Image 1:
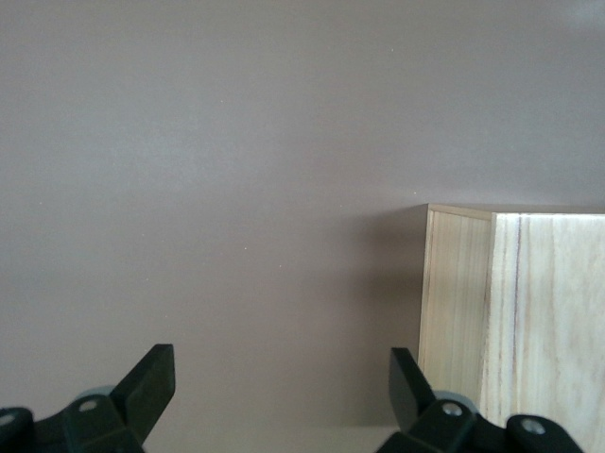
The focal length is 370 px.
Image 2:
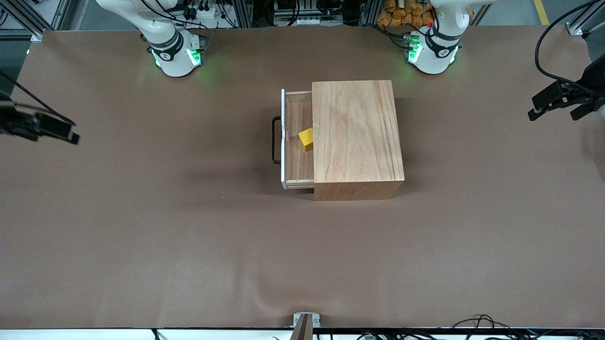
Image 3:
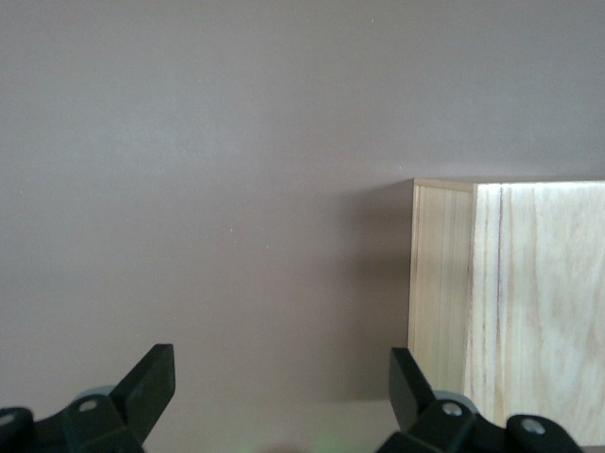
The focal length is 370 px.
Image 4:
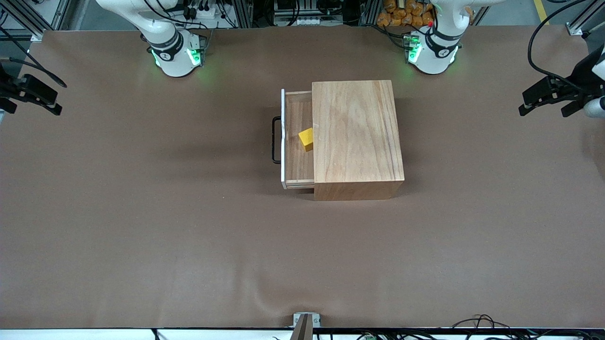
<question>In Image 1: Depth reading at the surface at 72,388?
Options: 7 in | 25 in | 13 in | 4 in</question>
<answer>25 in</answer>
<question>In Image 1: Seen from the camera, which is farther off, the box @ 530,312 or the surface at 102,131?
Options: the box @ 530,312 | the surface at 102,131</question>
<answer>the surface at 102,131</answer>
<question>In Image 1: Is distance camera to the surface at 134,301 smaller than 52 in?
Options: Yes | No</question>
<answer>Yes</answer>
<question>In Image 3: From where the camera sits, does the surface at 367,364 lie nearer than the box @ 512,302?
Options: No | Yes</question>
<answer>No</answer>
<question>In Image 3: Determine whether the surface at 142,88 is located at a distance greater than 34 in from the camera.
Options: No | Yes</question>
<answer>No</answer>
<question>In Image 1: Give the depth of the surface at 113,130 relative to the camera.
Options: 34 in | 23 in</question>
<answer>23 in</answer>
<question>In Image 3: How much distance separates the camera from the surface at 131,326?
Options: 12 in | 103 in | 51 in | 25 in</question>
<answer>25 in</answer>
